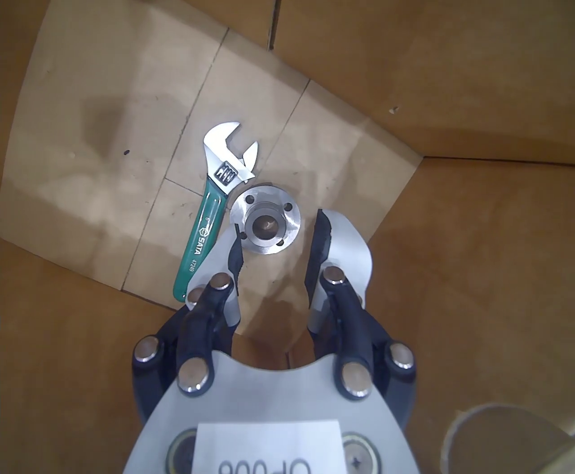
Would the spot at [307, 205] be more than 8 cm from the camera in this shot?
Yes
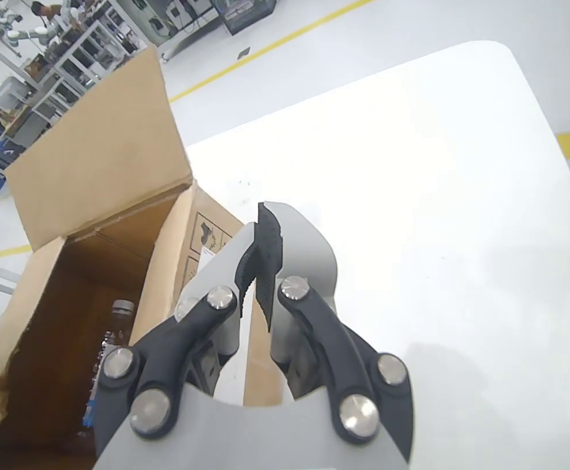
Would the box at [93, 160] be more than 10 cm from the camera in this shot?
Yes
